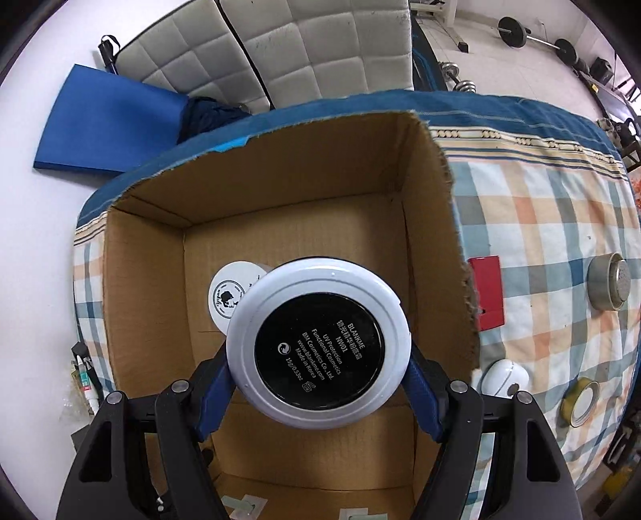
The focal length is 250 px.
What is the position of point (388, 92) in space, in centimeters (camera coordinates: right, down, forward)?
(8.1, -20.5, 21.9)

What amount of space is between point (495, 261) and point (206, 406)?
243mm

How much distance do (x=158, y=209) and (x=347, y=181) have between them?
17.2 centimetres

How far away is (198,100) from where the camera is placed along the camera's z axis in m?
0.552

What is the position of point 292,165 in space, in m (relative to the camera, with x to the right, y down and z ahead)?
(-0.017, -0.075, 0.162)

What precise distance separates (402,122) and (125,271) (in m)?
0.241

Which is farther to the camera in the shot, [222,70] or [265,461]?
[222,70]

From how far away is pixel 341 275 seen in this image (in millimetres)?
85

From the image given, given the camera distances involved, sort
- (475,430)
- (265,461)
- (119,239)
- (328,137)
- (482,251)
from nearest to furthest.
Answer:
(475,430) < (328,137) < (119,239) < (482,251) < (265,461)

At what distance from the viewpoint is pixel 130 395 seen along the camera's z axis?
0.484 ft

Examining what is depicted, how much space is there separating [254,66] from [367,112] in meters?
0.542

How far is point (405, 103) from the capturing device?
8.28 inches

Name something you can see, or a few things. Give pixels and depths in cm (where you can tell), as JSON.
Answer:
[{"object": "open box", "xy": [152, 319], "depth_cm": 19.6}, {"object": "white round compact", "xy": [318, 344], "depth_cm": 8.5}, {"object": "cloth", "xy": [561, 240]}, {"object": "white rounded case", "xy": [504, 378], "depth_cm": 16.6}, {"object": "red flat block", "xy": [487, 291], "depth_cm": 18.8}, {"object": "metal tin", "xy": [609, 285]}]

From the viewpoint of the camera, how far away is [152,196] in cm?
16.6

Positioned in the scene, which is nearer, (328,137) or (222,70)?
(328,137)

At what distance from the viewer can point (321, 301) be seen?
8.5cm

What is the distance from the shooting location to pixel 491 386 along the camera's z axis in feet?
0.565

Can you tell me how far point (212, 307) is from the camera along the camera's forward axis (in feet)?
0.650
